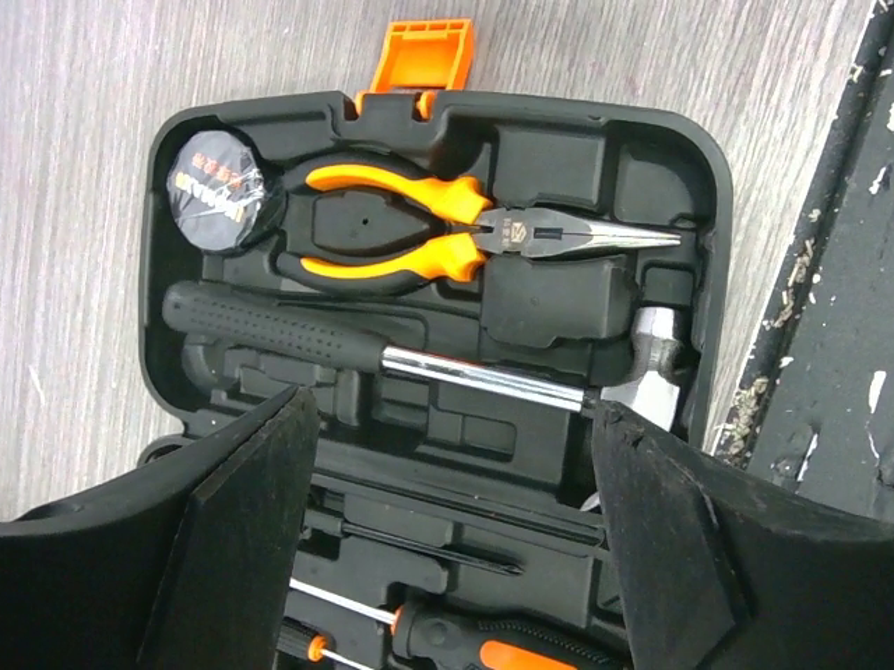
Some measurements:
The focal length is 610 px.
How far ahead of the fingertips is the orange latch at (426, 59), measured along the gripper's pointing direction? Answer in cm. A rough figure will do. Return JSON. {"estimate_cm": 16}
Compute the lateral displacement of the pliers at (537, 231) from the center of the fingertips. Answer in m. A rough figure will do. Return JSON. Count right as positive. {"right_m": 0.03}
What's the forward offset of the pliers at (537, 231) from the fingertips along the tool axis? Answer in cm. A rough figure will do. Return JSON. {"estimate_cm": 9}
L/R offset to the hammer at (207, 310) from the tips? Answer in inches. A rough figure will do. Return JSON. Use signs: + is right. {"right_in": -4}
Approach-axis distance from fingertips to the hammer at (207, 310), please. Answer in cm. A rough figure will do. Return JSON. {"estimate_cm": 10}
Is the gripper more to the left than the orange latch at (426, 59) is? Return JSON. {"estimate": false}
